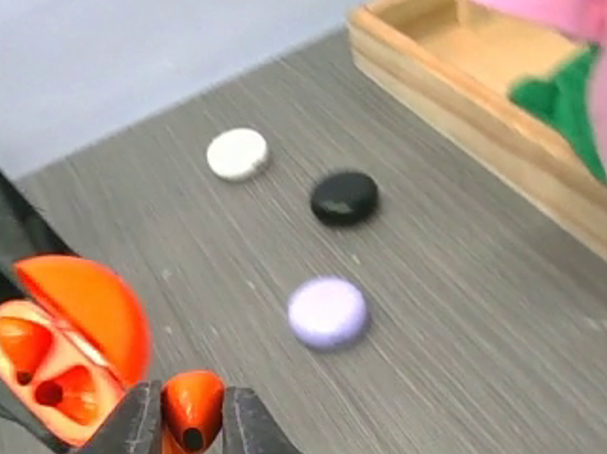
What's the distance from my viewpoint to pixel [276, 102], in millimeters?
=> 679 mm.
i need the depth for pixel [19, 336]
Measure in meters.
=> Around 0.185 m.
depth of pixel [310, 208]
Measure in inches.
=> 22.1 in from the camera.
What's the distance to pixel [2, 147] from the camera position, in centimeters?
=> Depth: 71.1 cm.
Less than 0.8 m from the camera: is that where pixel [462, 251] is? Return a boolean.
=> true
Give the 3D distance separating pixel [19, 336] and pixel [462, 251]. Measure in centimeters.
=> Estimated: 36.0 cm.
